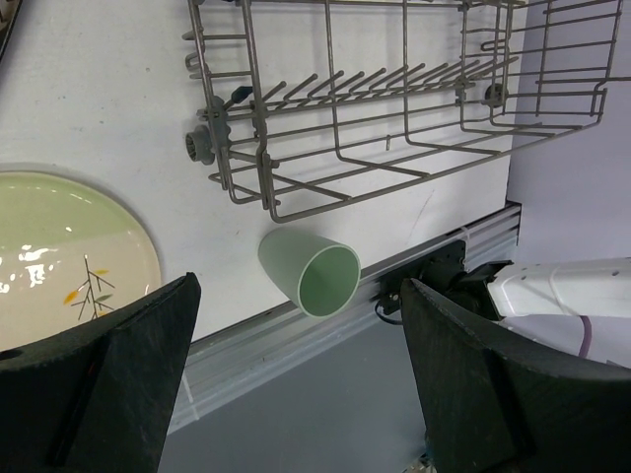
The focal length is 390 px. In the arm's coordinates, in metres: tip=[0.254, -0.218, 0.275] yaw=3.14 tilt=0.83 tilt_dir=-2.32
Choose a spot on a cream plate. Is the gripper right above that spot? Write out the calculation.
Cream plate: pixel (77, 258)
Spot straight below the gripper: (138, 186)
Error right in the picture ≈ -0.058 m
Error up in the picture ≈ -0.056 m
Picture right, in the arm's axes = (cos(yaw), sin(yaw)) = (cos(3.14), sin(3.14)) = (-1.000, 0.002)
Picture up, in the arm's axes = (-sin(yaw), cos(yaw)) = (-0.002, -1.000)
Move = error right × picture right + error up × picture up = -0.058 × (-1.000, 0.002) + (-0.056) × (-0.002, -1.000) = (0.058, 0.056) m
New position = tip + move = (0.254, -0.218) + (0.058, 0.056) = (0.312, -0.162) m
Length of the move = √(0.058² + 0.056²) = 0.081 m
Lined up (within 0.02 m)? 0.081 ≥ 0.02, so no
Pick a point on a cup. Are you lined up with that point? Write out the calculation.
Cup: pixel (316, 270)
Spot straight below the gripper: (138, 186)
Error right in the picture ≈ 0.166 m
Error up in the picture ≈ -0.105 m
Picture right, in the arm's axes = (cos(yaw), sin(yaw)) = (cos(3.14), sin(3.14)) = (-1.000, 0.002)
Picture up, in the arm's axes = (-sin(yaw), cos(yaw)) = (-0.002, -1.000)
Move = error right × picture right + error up × picture up = 0.166 × (-1.000, 0.002) + (-0.105) × (-0.002, -1.000) = (-0.166, 0.105) m
New position = tip + move = (0.254, -0.218) + (-0.166, 0.105) = (0.088, -0.113) m
Length of the move = √((-0.166)² + 0.105²) = 0.196 m
Lined up (within 0.02 m)? 0.196 ≥ 0.02, so no
